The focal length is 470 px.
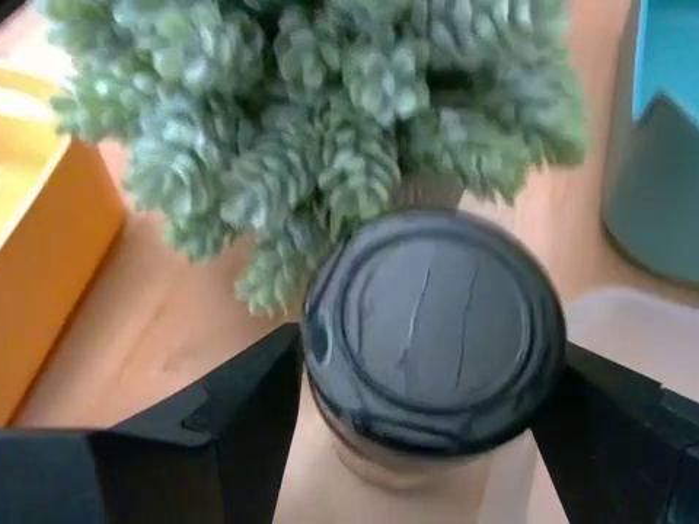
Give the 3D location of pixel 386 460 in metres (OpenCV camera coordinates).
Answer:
(0.006, 0.033, 0.078)

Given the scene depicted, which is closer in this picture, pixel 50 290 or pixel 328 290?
pixel 328 290

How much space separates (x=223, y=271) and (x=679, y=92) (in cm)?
24.8

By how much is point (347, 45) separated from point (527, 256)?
60mm

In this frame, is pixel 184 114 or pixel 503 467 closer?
pixel 184 114

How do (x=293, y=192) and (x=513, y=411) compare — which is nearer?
(x=513, y=411)

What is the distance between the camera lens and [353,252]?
0.274ft

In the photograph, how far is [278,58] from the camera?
0.11 m

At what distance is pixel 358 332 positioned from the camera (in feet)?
0.25

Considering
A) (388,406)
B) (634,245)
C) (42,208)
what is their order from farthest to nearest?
1. (634,245)
2. (42,208)
3. (388,406)

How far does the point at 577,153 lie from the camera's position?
11.7 centimetres

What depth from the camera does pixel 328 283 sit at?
0.08 m

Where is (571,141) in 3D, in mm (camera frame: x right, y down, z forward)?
(55, -30, 116)

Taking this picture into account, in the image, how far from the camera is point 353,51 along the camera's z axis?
10.1 centimetres

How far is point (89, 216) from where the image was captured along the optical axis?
179 mm

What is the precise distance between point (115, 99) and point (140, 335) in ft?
0.34

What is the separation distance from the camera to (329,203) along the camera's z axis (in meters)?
0.12

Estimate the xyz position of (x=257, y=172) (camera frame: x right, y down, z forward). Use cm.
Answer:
(-2.0, -1.9, 10.3)

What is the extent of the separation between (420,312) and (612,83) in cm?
24.0

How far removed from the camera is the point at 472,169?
0.11 metres

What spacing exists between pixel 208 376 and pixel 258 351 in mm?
13

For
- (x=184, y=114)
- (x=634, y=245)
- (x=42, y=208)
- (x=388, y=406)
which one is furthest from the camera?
(x=634, y=245)

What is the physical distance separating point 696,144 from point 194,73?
13.6 cm
